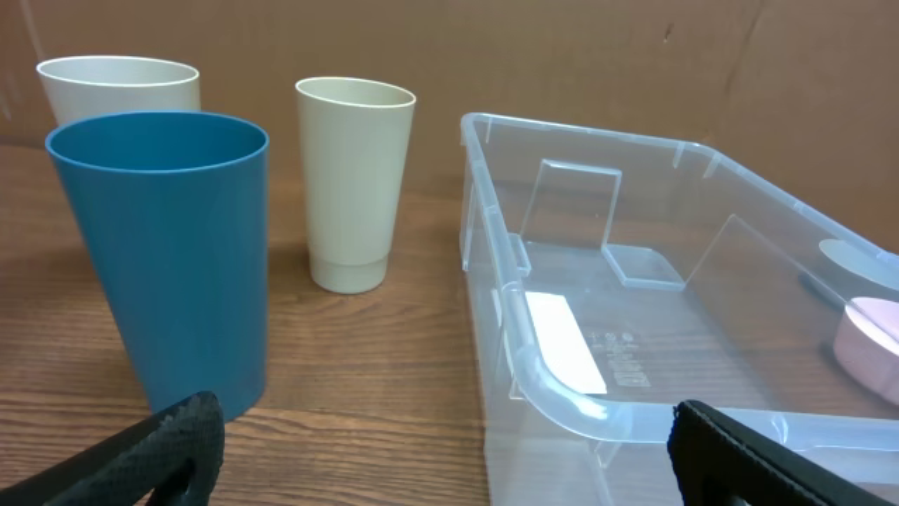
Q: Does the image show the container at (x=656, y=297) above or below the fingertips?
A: Above.
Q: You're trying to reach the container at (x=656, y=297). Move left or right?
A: Right.
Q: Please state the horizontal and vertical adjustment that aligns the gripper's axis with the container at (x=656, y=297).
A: Right 0.207 m and down 0.169 m.
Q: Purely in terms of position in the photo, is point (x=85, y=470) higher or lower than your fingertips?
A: Lower.
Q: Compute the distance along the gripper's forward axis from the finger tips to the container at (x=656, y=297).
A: 0.324 m.
